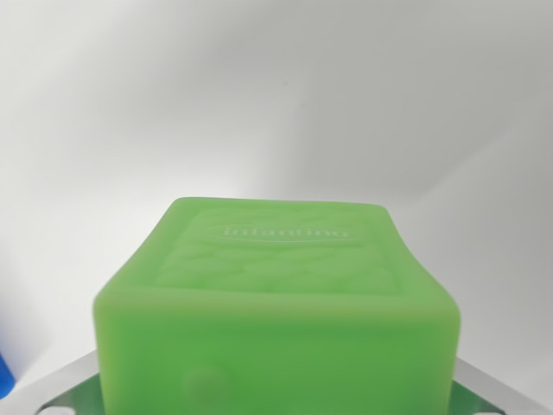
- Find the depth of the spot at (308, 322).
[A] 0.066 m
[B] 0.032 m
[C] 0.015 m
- A
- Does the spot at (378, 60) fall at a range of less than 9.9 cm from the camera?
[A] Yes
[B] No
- B
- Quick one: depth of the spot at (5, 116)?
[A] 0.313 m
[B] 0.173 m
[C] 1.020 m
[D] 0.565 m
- B
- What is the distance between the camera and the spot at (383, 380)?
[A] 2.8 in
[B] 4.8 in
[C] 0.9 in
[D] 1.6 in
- A
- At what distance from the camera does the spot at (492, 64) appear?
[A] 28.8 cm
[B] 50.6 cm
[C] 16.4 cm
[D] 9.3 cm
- C
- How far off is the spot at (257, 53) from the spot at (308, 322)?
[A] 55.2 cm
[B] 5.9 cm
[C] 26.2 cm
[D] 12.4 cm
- D
